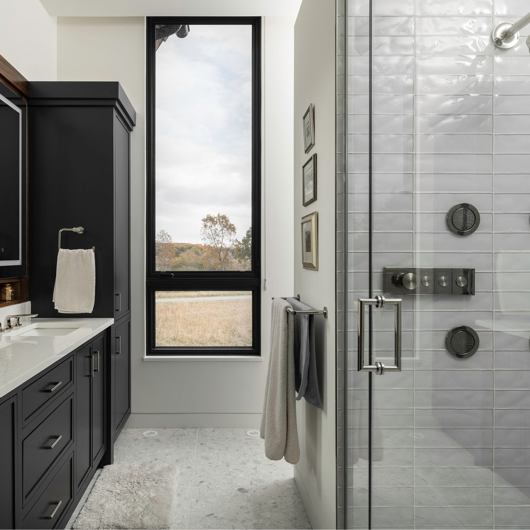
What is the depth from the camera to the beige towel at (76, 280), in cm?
238.7
